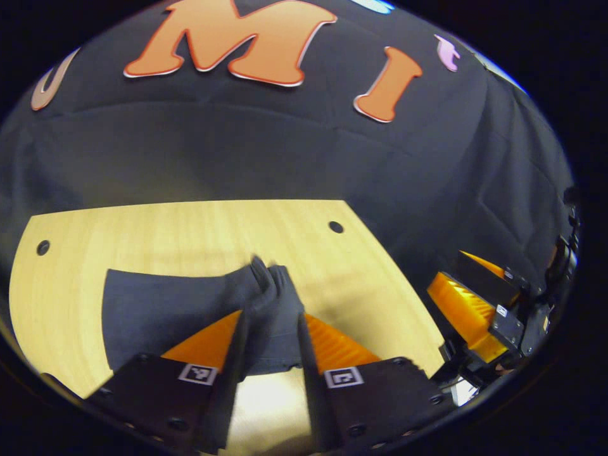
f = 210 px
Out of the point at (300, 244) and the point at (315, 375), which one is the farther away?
the point at (300, 244)
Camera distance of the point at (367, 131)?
about 50.7 centimeters
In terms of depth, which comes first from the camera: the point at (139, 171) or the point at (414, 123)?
the point at (139, 171)
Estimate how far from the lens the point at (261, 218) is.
about 54.1 centimeters
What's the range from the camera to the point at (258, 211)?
about 56.0 centimeters
